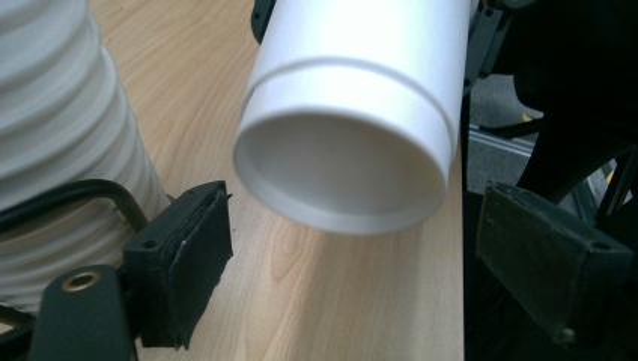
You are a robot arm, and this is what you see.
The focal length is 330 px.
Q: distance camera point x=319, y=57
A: 0.085 m
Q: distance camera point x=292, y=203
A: 0.116 m
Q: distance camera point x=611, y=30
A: 0.290 m
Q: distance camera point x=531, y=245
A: 0.070 m
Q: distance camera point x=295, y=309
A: 0.213 m
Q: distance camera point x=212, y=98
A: 0.319 m
